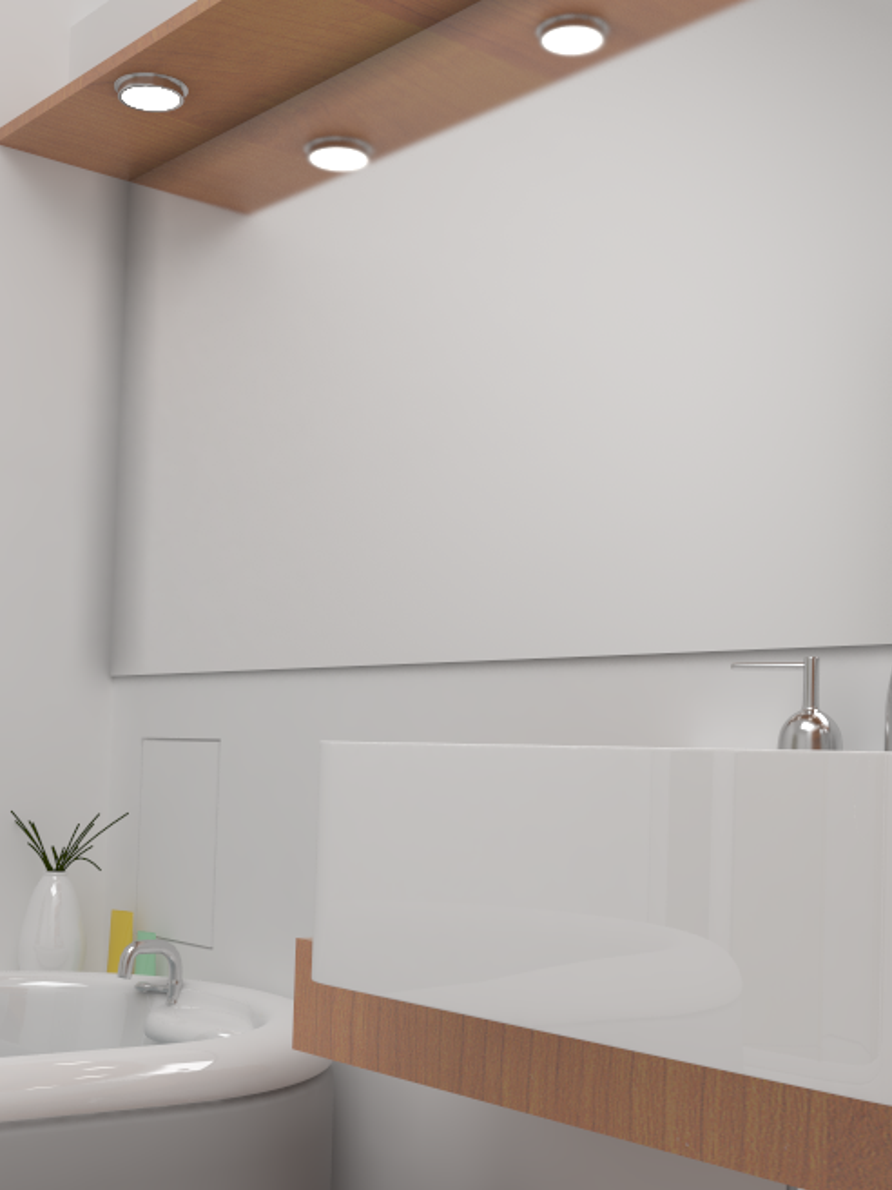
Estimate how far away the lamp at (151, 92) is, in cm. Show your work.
Opposite edges: (115, 91), (188, 91)
True size ≈ 11.2 cm
Size in pixels = 188 − 115 = 73 px
Focal length ≈ 1610 px
Depth = focal length × true size ÷ size in pixels = 1610 × 11.2 ÷ 73 = 247.0 cm
